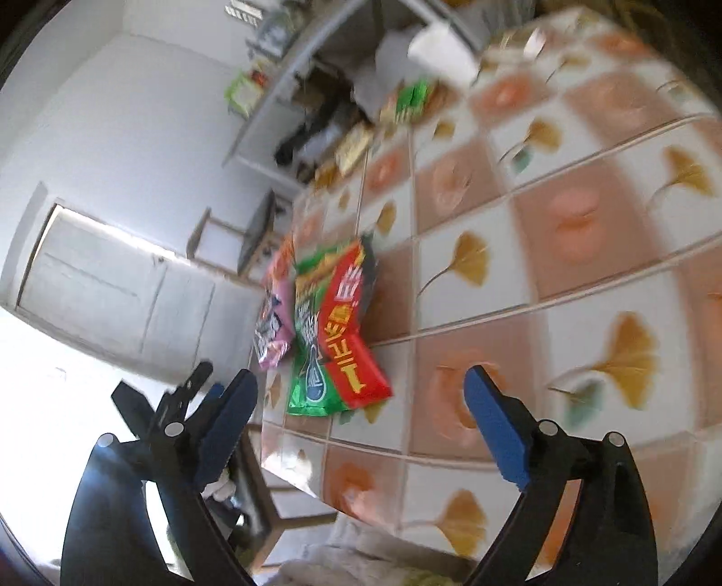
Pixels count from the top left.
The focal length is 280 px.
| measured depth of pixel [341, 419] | 9.9 inches. |
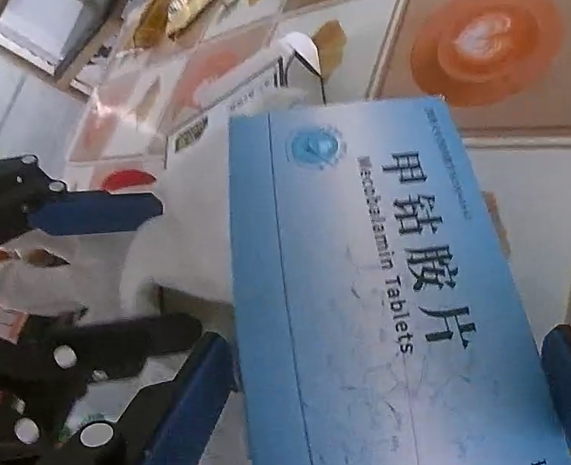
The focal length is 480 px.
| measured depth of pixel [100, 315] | 7.5 inches. |
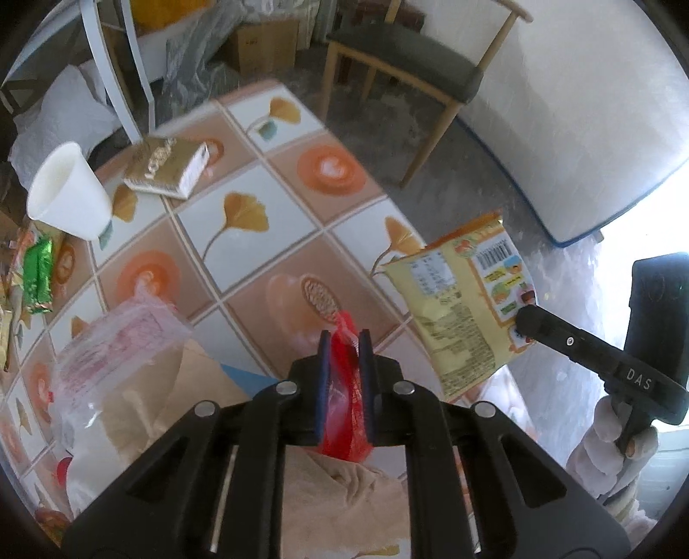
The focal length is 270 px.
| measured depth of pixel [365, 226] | 8.7 inches. |
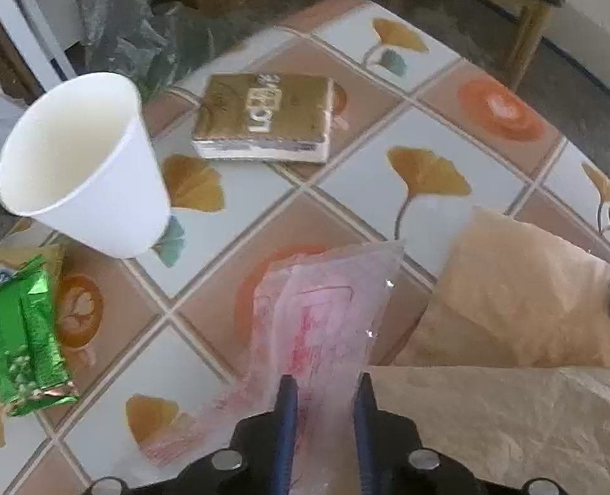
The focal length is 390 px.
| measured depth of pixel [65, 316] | 7.6 inches. |
